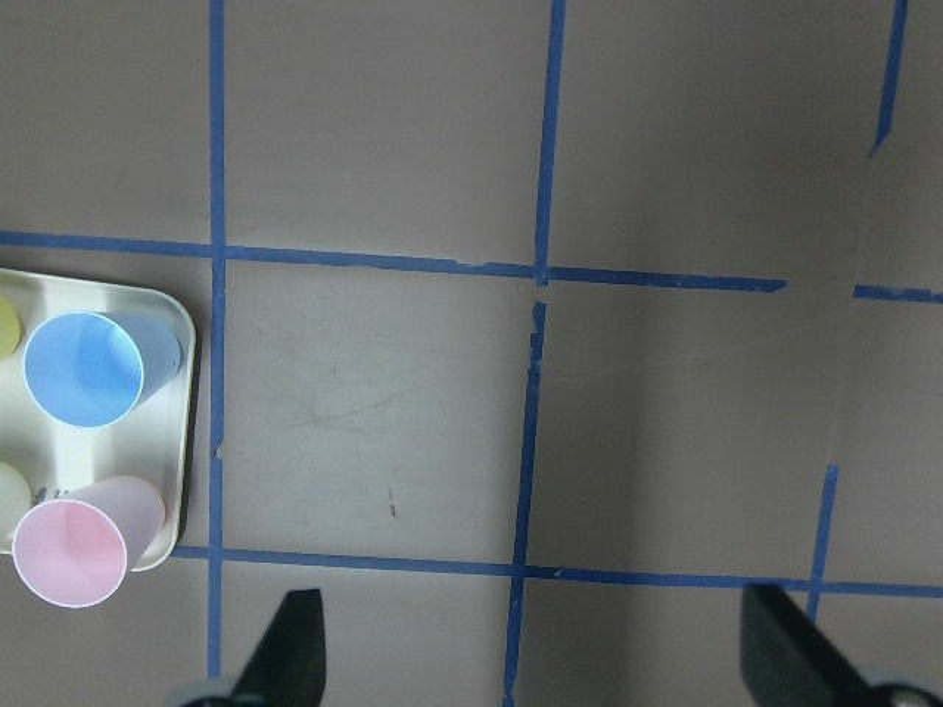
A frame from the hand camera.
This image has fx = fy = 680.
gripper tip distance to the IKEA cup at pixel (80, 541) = 42.3 cm
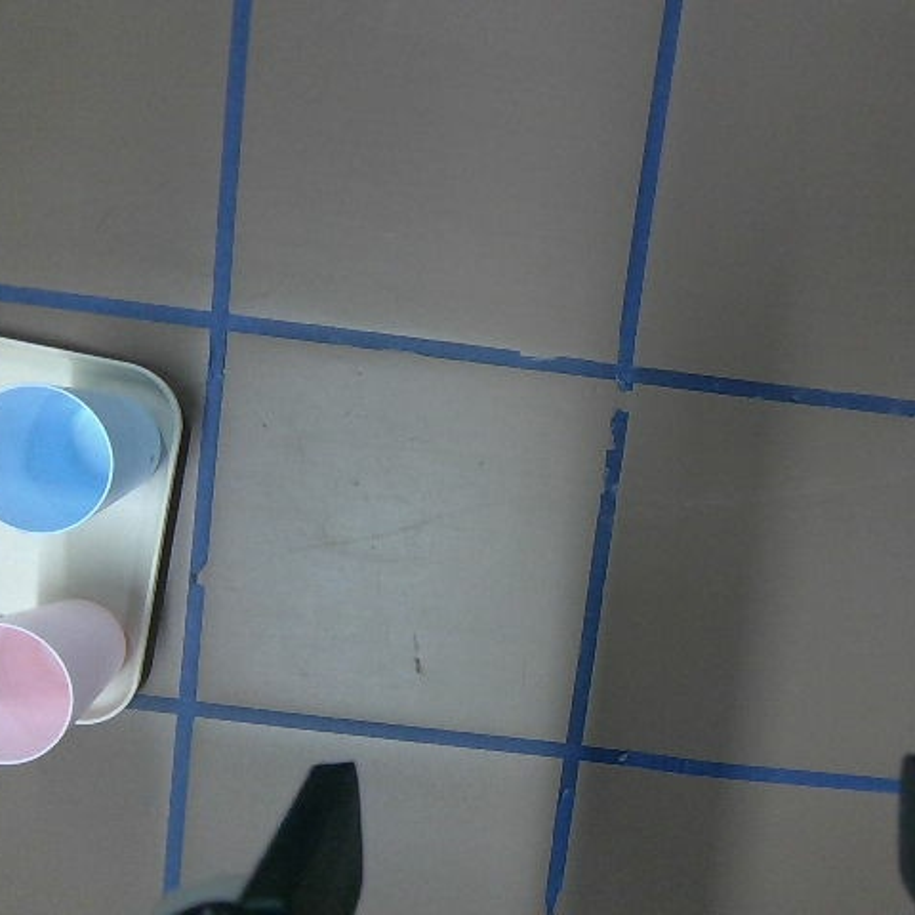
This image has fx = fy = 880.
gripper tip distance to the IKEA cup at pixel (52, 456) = 44.8 cm
